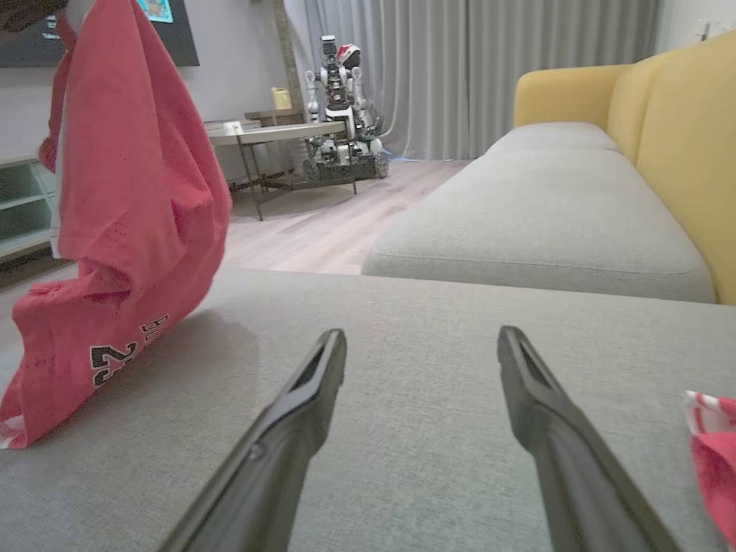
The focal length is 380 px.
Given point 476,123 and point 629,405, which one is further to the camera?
point 476,123

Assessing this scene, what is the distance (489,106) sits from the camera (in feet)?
11.13

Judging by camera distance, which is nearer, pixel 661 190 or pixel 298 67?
pixel 661 190

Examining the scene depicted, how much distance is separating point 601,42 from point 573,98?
1.01 metres

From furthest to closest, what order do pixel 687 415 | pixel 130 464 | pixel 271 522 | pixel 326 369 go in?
pixel 130 464, pixel 687 415, pixel 326 369, pixel 271 522

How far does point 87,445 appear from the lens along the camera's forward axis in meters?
0.27

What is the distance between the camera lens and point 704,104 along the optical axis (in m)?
0.65

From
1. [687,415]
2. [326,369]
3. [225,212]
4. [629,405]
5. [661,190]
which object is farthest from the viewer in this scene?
[661,190]

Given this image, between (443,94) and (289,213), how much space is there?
209.4 centimetres

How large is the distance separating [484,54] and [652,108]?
8.377ft

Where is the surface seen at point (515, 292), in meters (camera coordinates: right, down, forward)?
(0.153, 0.017, 0.379)

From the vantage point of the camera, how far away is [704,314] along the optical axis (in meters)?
0.30

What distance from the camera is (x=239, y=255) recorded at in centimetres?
177.6

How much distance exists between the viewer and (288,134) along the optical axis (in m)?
2.13

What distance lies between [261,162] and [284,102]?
19.89 inches

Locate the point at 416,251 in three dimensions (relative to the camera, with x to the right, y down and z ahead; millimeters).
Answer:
(82, -41, 637)

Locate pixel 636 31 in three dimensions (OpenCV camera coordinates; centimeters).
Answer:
(199.9, -183.9, 269.2)

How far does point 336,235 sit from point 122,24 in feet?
5.30

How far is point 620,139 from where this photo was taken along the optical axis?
1.56 meters

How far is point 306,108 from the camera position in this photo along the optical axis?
334.7cm

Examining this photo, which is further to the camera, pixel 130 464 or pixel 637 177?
pixel 637 177

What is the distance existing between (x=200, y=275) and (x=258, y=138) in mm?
1965

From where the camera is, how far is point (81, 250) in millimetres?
248
